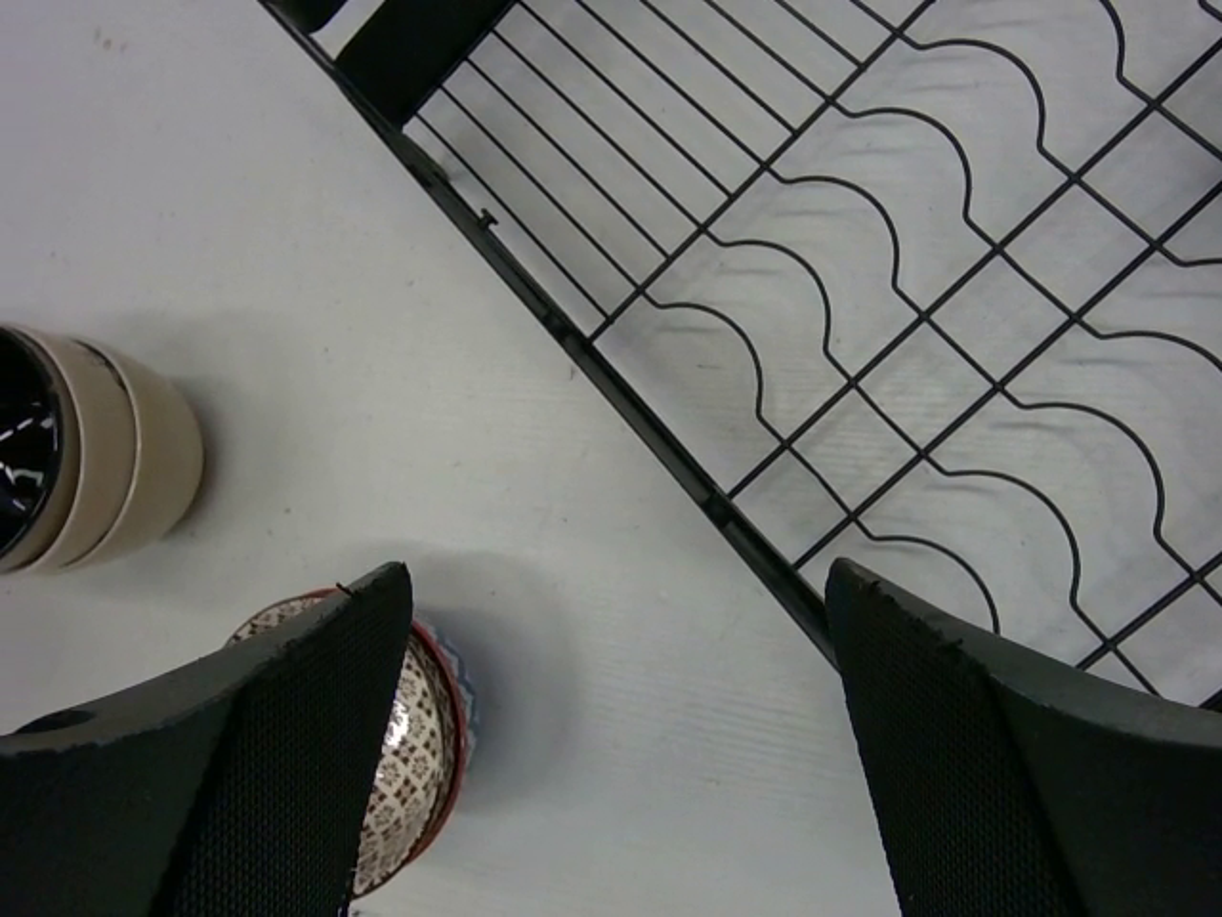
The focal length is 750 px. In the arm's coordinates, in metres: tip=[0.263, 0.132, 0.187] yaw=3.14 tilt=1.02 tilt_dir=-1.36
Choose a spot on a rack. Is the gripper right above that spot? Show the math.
Rack: at (860, 285)
Spot straight below the gripper: (727, 556)
Gap right in the image ≈ 0.045 m
Gap up in the image ≈ 0.109 m
Image right, in the arm's axes = (cos(yaw), sin(yaw)) = (cos(3.14), sin(3.14)) = (-1.000, 0.002)
Image up, in the arm's axes = (-sin(yaw), cos(yaw)) = (-0.002, -1.000)
Move = gap right · image right + gap up · image up = 0.045 · (-1.000, 0.002) + 0.109 · (-0.002, -1.000) = (-0.045, -0.109) m
Goal = tip + move = (0.263, 0.132) + (-0.045, -0.109) = (0.218, 0.023) m
Distance to move = √((-0.045)² + (-0.109)²) = 0.118 m
Lined up (within 0.02 m)? 0.118 ≥ 0.02, so no
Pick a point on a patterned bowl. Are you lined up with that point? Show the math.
Patterned bowl: at (411, 746)
Spot straight below the gripper: (727, 556)
Gap right in the image ≈ -0.119 m
Gap up in the image ≈ -0.070 m
Image right, in the arm's axes = (cos(yaw), sin(yaw)) = (cos(3.14), sin(3.14)) = (-1.000, 0.002)
Image up, in the arm's axes = (-sin(yaw), cos(yaw)) = (-0.002, -1.000)
Move = gap right · image right + gap up · image up = -0.119 · (-1.000, 0.002) + (-0.070) · (-0.002, -1.000) = (0.119, 0.070) m
Goal = tip + move = (0.263, 0.132) + (0.119, 0.070) = (0.382, 0.202) m
Distance to move = √(0.119² + 0.070²) = 0.138 m
Lined up (within 0.02 m)? 0.138 ≥ 0.02, so no
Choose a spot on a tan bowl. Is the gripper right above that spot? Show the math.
Tan bowl: at (96, 449)
Spot straight below the gripper: (727, 556)
Gap right in the image ≈ -0.274 m
Gap up in the image ≈ 0.046 m
Image right, in the arm's axes = (cos(yaw), sin(yaw)) = (cos(3.14), sin(3.14)) = (-1.000, 0.002)
Image up, in the arm's axes = (-sin(yaw), cos(yaw)) = (-0.002, -1.000)
Move = gap right · image right + gap up · image up = -0.274 · (-1.000, 0.002) + 0.046 · (-0.002, -1.000) = (0.274, -0.047) m
Goal = tip + move = (0.263, 0.132) + (0.274, -0.047) = (0.537, 0.085) m
Distance to move = √(0.274² + (-0.047)²) = 0.278 m
Lined up (within 0.02 m)? 0.278 ≥ 0.02, so no
